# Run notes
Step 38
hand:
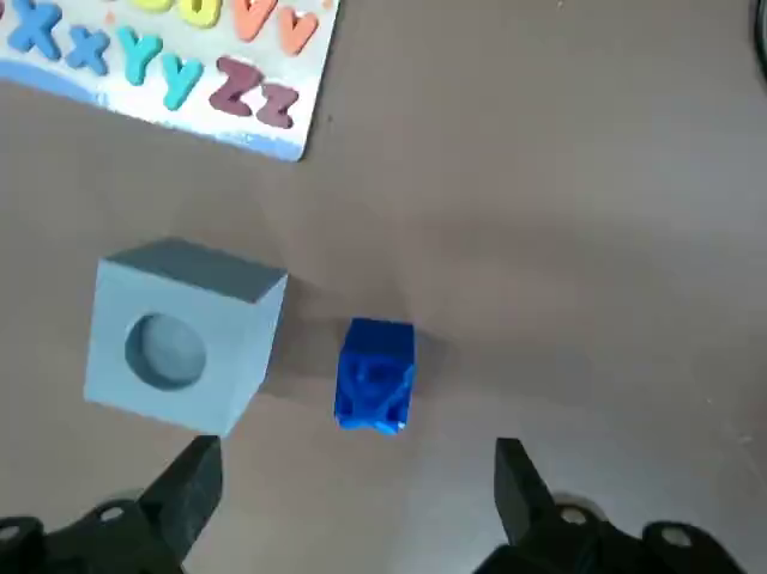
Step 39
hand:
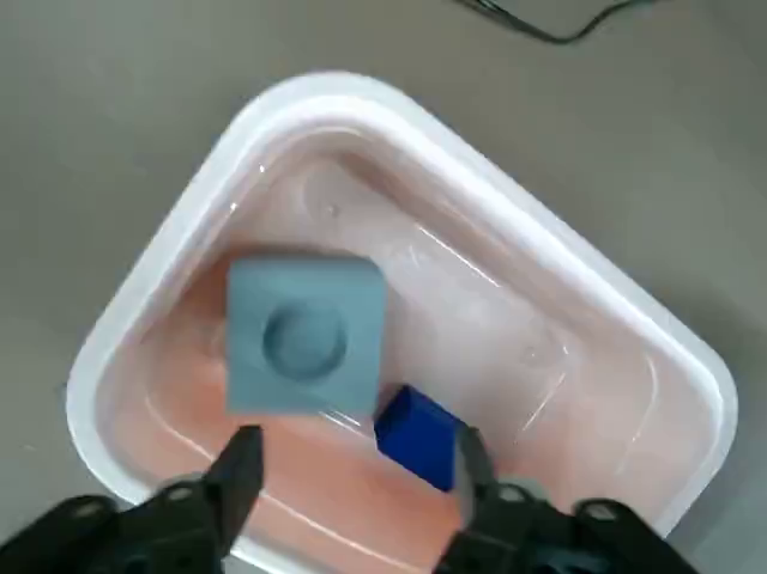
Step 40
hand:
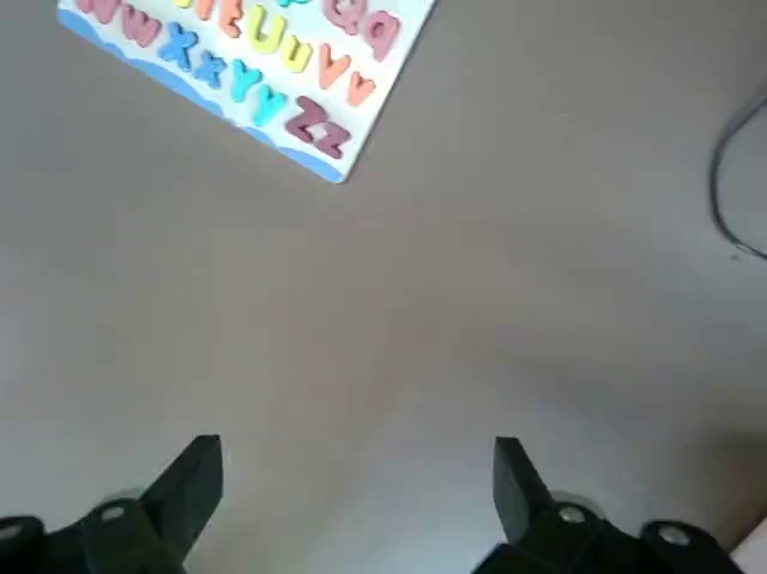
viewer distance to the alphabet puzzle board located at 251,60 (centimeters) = 39
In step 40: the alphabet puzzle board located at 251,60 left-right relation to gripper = left
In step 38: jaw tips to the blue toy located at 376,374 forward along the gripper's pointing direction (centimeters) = 12
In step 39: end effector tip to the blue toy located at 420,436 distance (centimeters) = 22
